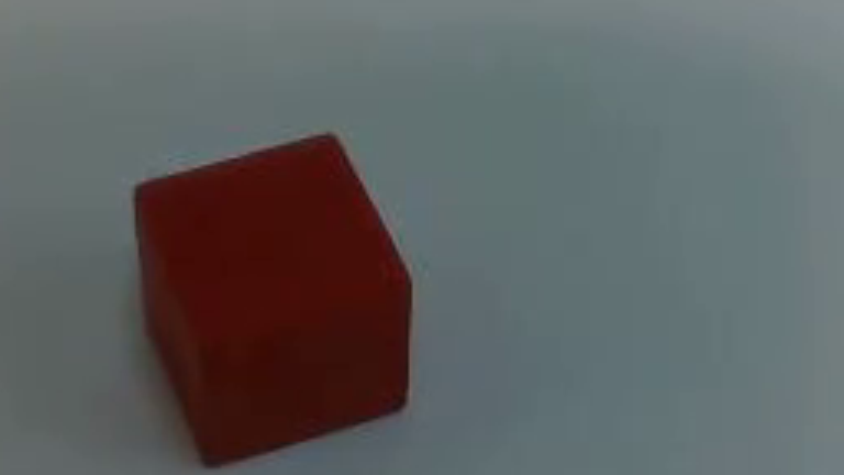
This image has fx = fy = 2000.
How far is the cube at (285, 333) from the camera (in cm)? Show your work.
Real size ~ 6.7 cm
Edge pixels: (236, 158), (315, 437)
Size in the image = sqrt((315 - 236)**2 + (437 - 158)**2) = 290 px
Distance = focal length * real size / size in the image = 2000 * 6.7 / 290 = 46.2 cm
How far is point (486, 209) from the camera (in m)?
0.52
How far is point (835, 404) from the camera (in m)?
0.47
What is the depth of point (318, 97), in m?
0.54
